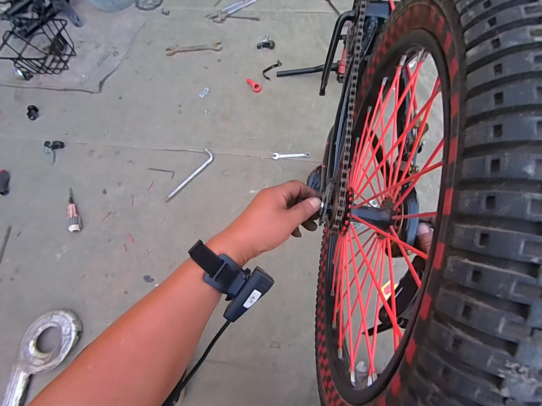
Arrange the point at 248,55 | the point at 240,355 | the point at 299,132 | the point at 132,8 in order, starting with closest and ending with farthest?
the point at 240,355
the point at 299,132
the point at 248,55
the point at 132,8

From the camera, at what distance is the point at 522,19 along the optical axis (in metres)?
0.106

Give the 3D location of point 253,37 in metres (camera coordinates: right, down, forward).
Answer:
(-0.081, -0.773, 1.139)

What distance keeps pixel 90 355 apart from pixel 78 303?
2.348 feet

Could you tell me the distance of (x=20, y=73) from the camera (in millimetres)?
1047

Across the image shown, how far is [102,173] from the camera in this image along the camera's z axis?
912mm

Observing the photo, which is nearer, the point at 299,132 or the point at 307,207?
the point at 307,207

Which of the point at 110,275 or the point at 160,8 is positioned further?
the point at 160,8

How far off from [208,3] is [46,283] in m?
1.405

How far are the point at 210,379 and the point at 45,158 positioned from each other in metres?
0.988

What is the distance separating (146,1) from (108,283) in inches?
54.33

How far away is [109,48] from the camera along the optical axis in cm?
115.1

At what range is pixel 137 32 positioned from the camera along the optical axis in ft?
3.875

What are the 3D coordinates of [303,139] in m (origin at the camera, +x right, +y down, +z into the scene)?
(0.125, -0.245, 0.941)

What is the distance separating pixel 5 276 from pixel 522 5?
4.148 feet

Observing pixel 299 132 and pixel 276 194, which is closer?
pixel 276 194

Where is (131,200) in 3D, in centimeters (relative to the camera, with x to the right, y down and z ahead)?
(-50.4, -1.0, 88.3)

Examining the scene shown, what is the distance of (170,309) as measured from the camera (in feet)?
0.822

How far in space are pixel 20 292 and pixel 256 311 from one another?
76.2cm

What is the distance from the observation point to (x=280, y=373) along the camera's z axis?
66.9cm

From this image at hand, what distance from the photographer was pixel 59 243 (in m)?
0.833

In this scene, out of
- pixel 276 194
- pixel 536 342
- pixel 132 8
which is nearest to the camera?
pixel 536 342

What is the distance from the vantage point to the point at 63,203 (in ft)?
2.845
